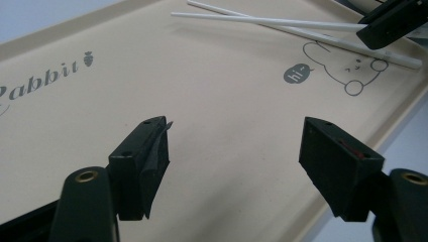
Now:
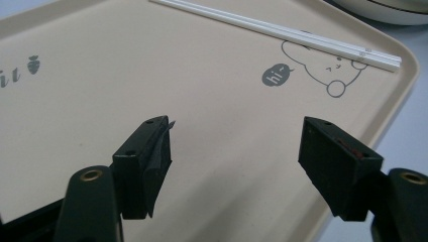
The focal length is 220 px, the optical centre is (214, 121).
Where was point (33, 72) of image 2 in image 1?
[88, 66]
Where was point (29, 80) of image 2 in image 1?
[84, 73]
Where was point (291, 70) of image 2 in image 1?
[311, 69]
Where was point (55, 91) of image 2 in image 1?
[104, 82]
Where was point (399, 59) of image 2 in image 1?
[421, 62]
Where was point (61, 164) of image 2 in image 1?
[109, 142]
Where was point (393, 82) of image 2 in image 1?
[414, 80]
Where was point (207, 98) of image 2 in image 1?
[232, 92]
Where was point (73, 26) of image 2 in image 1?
[118, 29]
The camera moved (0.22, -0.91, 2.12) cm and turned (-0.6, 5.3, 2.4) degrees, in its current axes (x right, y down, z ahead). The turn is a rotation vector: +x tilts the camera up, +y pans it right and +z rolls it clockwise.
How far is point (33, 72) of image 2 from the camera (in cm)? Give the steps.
Same point in image 1: (88, 66)
Lens distortion: small
Without the rotation = (88, 66) rotated by (0.6, -5.3, -2.4) degrees = (57, 66)
Disparity in x = 57 - 33 = 24 px
Pixels from centre = 57 - 214 = -157 px
Depth = (focal length * move right - pixels from centre * move ahead) / disparity = (220 * 0.22 - (-157) * 2.12) / 24 = (48.4 - (-332.84)) / 24 = 381.24 / 24 = 15.9 cm
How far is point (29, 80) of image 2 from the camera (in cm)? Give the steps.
Same point in image 1: (84, 73)
Lens distortion: small
Without the rotation = (84, 73) rotated by (0.6, -5.3, -2.4) degrees = (52, 74)
Disparity in x = 52 - 29 = 23 px
Pixels from centre = 52 - 214 = -162 px
Depth = (focal length * move right - pixels from centre * move ahead) / disparity = (220 * 0.22 - (-162) * 2.12) / 23 = (48.4 - (-343.44)) / 23 = 391.84 / 23 = 17.0 cm
